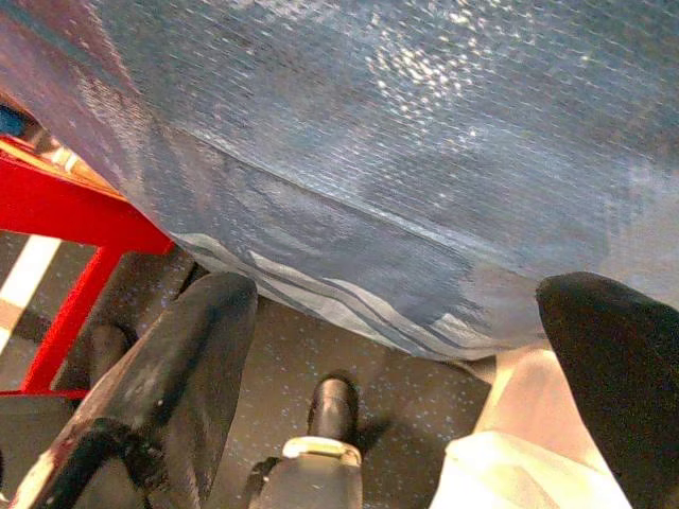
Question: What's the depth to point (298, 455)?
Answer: 332mm

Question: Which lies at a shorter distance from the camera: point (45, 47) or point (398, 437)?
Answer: Point (45, 47)

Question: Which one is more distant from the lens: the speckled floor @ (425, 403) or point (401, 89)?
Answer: The speckled floor @ (425, 403)

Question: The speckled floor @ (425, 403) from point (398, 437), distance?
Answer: 64mm

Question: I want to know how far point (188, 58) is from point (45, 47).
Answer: 96mm

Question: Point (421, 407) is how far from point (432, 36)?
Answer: 602mm

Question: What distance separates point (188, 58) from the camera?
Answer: 138mm

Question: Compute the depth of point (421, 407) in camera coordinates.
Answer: 625mm

